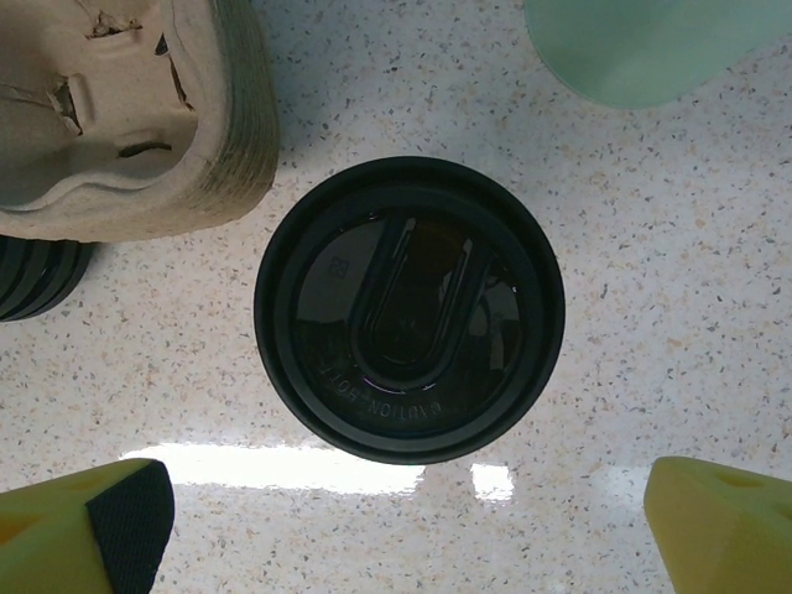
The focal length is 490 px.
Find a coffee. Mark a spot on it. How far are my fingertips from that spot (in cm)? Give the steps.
Where the fingertips would meet: pixel (405, 481), depth ≈ 9.3 cm
Coffee: pixel (408, 309), depth ≈ 12.6 cm
Ahead = object depth - fingertip depth = 12.6 - 9.3 = 3.3 cm
Right of the fingertips ≈ 0.2 cm
Down from the fingertips ≈ -3.3 cm
Distance = √(ahead² + right² + down²) = √(3.3² + 0.2² + (-3.3)²) = 4.7 cm
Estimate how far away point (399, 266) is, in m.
0.125
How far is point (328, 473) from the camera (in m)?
0.259
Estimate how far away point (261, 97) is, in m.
0.173
